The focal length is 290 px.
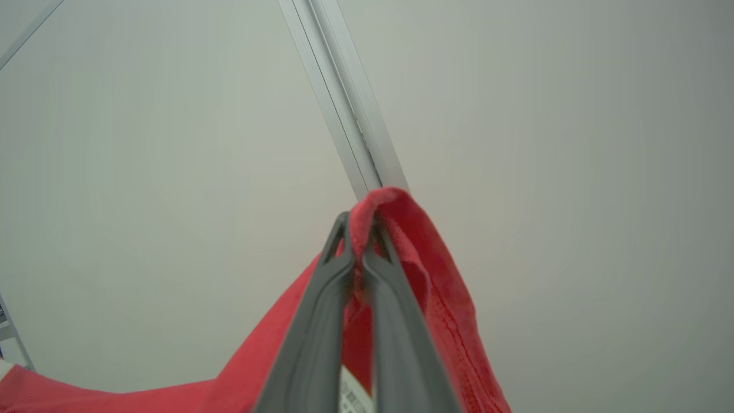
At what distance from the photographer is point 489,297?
360 mm

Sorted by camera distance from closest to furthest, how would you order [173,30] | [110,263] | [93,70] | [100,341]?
[173,30] < [93,70] < [110,263] < [100,341]

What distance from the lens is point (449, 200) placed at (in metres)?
0.354

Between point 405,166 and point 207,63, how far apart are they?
0.339 m

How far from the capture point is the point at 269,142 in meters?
0.415

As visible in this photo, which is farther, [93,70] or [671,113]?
[93,70]

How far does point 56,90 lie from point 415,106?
69.3 centimetres

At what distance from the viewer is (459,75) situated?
332 millimetres

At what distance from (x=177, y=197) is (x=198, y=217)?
0.172 ft

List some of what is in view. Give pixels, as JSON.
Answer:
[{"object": "garment", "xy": [434, 278]}]

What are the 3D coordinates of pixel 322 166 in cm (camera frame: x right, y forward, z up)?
(-6.3, 40.1, 5.7)

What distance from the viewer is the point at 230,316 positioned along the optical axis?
0.472m

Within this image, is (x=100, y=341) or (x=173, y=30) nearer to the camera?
(x=173, y=30)

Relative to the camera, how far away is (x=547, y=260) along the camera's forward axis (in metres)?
0.335

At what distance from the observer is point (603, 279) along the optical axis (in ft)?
1.058

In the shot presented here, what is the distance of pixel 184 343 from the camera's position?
51.0 centimetres

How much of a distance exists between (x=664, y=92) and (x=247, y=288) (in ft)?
1.903

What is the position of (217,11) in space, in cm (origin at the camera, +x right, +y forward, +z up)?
(-21.9, 40.4, 28.7)
